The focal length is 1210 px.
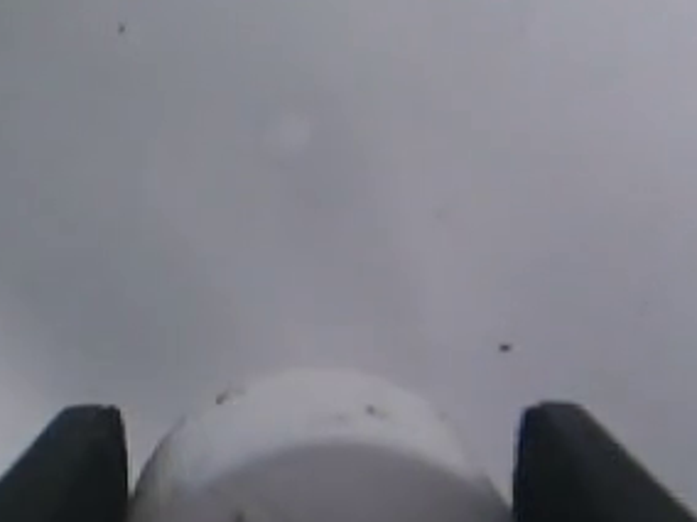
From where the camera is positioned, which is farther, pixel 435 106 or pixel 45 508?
pixel 435 106

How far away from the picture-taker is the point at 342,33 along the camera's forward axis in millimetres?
165

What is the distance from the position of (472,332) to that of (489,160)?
23mm

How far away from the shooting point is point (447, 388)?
15.4cm

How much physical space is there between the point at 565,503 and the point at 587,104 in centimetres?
6.9

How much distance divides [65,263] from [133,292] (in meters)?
0.01

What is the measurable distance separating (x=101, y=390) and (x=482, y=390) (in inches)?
1.96

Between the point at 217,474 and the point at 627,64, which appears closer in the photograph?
the point at 217,474

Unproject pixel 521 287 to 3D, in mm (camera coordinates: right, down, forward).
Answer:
(22, 3, 155)

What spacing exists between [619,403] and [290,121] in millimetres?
56

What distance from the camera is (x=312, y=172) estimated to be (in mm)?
162

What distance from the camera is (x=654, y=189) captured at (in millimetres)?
155

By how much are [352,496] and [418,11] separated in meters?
0.08

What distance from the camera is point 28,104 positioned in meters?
0.17

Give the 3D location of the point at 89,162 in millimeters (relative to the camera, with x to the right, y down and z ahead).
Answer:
(-36, -14, 166)

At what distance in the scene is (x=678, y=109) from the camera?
0.512 feet

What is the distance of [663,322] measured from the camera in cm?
15.2

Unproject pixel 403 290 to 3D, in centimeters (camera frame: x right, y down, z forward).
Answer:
(0.7, 0.4, 15.7)

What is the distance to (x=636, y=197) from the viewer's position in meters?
0.15

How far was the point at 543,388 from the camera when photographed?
15.3 cm

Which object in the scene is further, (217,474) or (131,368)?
(131,368)
